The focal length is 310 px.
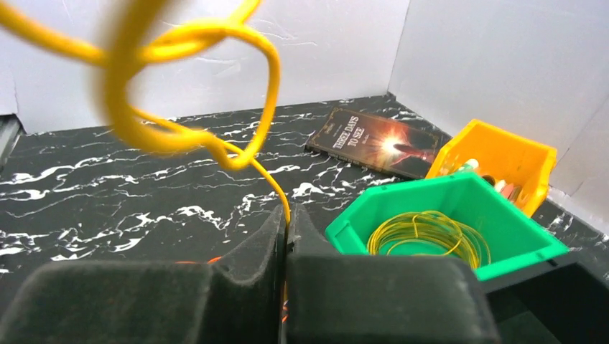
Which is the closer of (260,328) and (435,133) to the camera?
(260,328)

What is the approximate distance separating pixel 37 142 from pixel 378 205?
0.49 m

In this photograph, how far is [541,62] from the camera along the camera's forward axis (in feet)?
1.56

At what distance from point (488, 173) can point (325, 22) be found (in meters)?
0.41

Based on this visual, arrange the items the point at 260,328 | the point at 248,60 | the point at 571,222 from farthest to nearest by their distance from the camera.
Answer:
1. the point at 248,60
2. the point at 571,222
3. the point at 260,328

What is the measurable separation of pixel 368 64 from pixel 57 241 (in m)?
0.65

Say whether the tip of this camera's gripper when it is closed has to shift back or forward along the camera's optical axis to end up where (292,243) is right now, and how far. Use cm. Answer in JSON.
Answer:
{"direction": "back", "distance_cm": 5.8}

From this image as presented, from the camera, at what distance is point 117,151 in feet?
1.48

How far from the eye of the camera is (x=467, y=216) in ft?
1.17

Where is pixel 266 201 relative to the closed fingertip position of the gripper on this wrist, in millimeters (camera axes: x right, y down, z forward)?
(-41, 16, 251)

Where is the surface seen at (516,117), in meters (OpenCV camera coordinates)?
(0.358, -0.097, 0.521)

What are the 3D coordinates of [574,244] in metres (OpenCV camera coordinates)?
(0.344, 0.089, 0.394)

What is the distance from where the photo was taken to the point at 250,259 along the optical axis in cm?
7.9

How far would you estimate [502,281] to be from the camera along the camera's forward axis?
0.776 feet

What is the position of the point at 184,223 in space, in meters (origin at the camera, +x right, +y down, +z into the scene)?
(-0.138, 0.055, 0.355)

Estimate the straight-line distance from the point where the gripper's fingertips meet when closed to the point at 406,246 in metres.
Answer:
0.25

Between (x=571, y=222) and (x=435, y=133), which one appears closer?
(x=571, y=222)

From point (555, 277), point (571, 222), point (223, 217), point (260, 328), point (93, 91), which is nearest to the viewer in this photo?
point (260, 328)

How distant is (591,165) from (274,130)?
0.48 meters

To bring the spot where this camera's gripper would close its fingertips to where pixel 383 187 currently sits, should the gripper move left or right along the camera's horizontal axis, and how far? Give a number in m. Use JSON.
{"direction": "right", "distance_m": 0.087}

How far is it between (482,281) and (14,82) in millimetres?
653

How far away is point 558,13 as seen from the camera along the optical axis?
0.45 meters

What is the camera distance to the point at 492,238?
0.33m

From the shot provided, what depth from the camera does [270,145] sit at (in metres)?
0.51

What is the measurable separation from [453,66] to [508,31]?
0.370 feet

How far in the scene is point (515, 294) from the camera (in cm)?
30.4
